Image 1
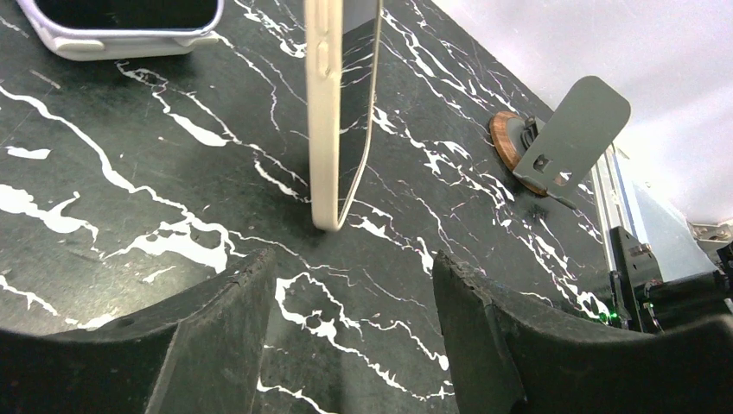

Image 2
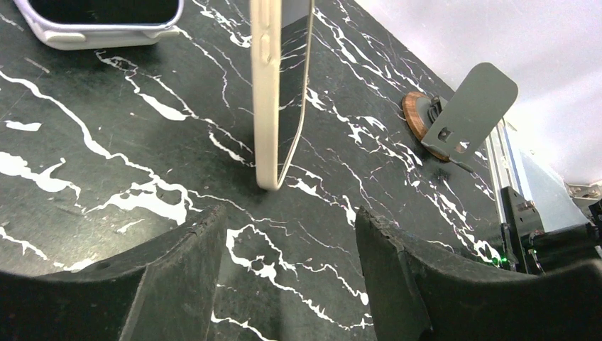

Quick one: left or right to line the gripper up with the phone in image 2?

left

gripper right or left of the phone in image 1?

right

